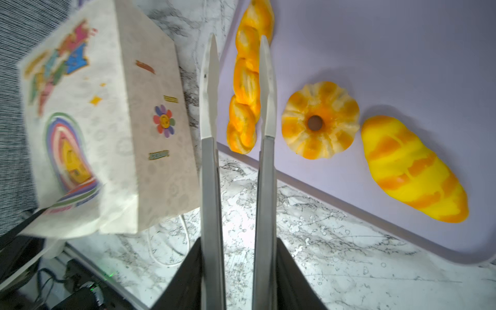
**In the camera image, if the gripper moves a little to the left, is it moving away from or toward the striped roll at [413, 172]?**
Away from

**To close the gap between the striped roll at [413, 172] and the braided stick at [245, 80] by moving only the braided stick at [245, 80], which way should the arm slide it in the image, left or right?**
Right

